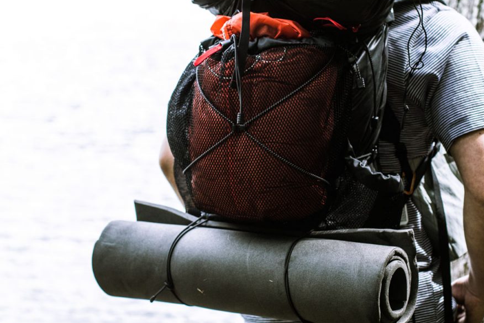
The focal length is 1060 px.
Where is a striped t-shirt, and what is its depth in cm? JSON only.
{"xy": [427, 118], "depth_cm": 202.0}
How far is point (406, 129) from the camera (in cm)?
204.7
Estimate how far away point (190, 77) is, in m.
1.946
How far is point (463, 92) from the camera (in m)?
1.948
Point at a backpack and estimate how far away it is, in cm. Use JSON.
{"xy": [268, 77], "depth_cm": 181.0}
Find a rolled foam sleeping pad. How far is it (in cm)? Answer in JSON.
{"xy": [257, 271], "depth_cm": 185.0}
